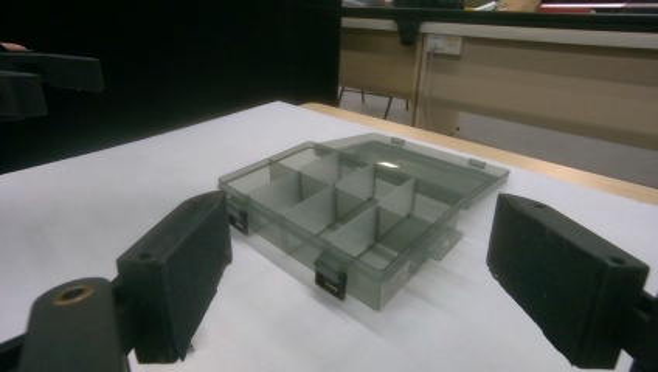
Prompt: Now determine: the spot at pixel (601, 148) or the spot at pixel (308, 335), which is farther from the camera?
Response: The spot at pixel (601, 148)

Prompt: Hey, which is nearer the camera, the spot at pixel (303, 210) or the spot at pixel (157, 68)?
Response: The spot at pixel (303, 210)

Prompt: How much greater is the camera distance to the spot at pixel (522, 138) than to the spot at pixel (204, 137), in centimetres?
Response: 158.9 cm

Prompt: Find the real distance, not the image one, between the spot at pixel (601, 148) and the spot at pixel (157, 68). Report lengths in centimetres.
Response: 203.5 cm

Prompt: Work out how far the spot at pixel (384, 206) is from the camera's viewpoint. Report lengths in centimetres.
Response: 29.3 cm

